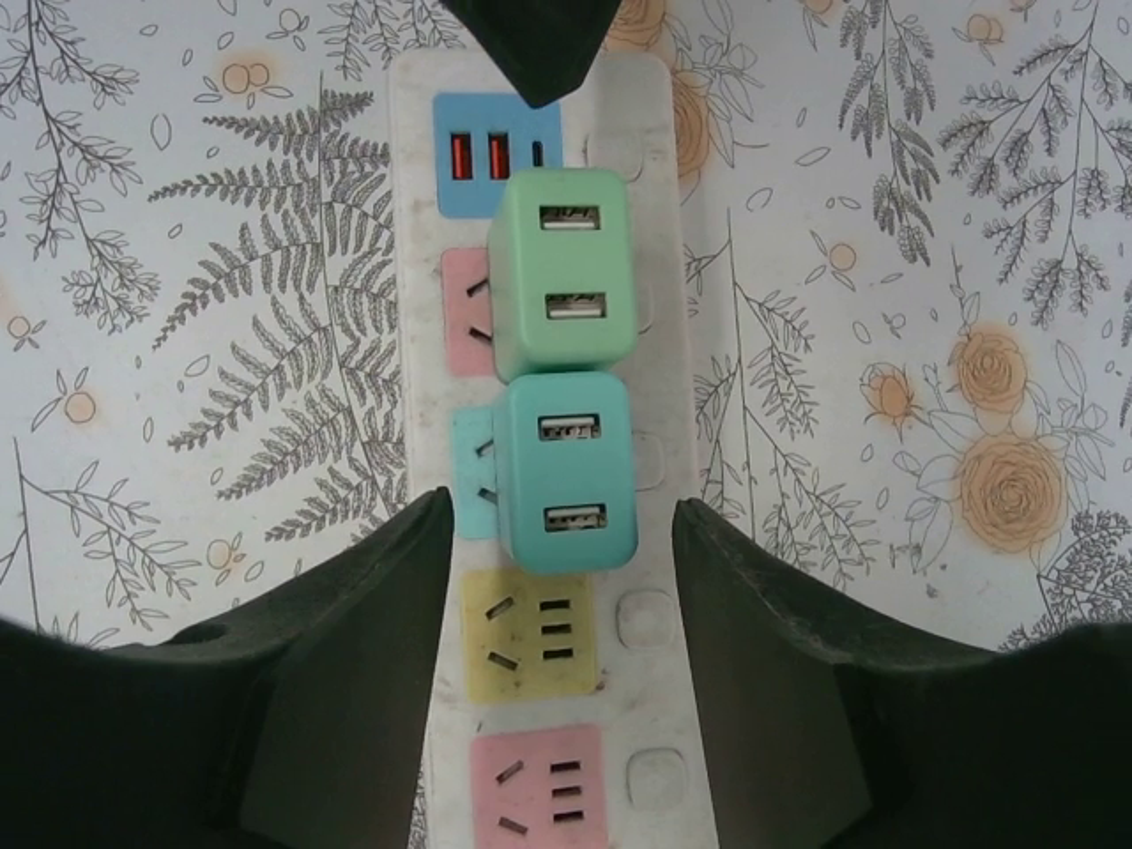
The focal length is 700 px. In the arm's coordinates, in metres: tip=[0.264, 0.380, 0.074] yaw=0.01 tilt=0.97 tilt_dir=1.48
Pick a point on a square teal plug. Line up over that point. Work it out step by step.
Square teal plug: pixel (558, 469)
Where the gripper would land: (561, 511)
Gap right in the picture ≈ -0.002 m
Gap up in the picture ≈ 0.008 m
Picture right, in the arm's axes = (cos(yaw), sin(yaw)) = (cos(0.01), sin(0.01)) = (1.000, 0.010)
Picture up, in the arm's axes = (-sin(yaw), cos(yaw)) = (-0.010, 1.000)
Move = gap right × picture right + gap up × picture up = -0.002 × (1.000, 0.010) + 0.008 × (-0.010, 1.000) = (-0.002, 0.008) m
New position = tip + move = (0.264, 0.380) + (-0.002, 0.008) = (0.262, 0.388) m
Distance to move = √((-0.002)² + 0.008²) = 0.008 m
Already lined up (within 0.02 m)? 0.008 < 0.02, so yes
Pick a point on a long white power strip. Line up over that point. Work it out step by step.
Long white power strip: pixel (609, 701)
Where the gripper would land: (561, 511)
Gap right in the picture ≈ 0.018 m
Gap up in the picture ≈ -0.051 m
Picture right, in the arm's axes = (cos(yaw), sin(yaw)) = (cos(0.01), sin(0.01)) = (1.000, 0.010)
Picture up, in the arm's axes = (-sin(yaw), cos(yaw)) = (-0.010, 1.000)
Move = gap right × picture right + gap up × picture up = 0.018 × (1.000, 0.010) + (-0.051) × (-0.010, 1.000) = (0.019, -0.051) m
New position = tip + move = (0.264, 0.380) + (0.019, -0.051) = (0.283, 0.329) m
Distance to move = √(0.019² + (-0.051)²) = 0.054 m
Already lined up (within 0.02 m)? 0.054 ≥ 0.02, so no
